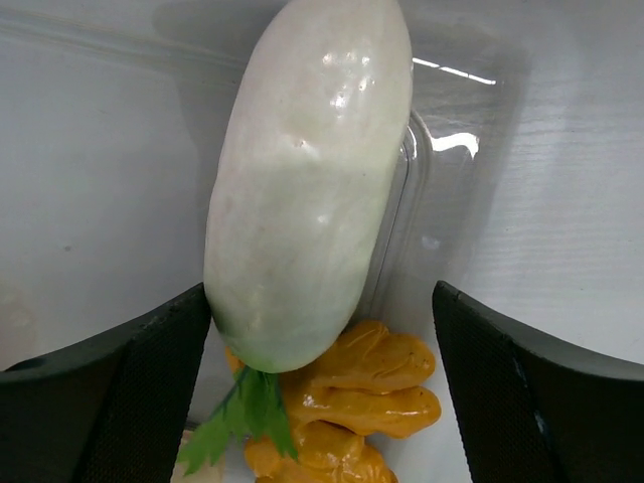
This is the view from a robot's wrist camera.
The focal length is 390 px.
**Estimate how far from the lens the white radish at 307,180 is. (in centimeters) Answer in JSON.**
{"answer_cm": 11.0}

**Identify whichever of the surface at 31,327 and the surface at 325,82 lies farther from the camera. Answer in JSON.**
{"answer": "surface at 31,327"}

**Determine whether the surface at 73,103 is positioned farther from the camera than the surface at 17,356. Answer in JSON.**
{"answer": false}

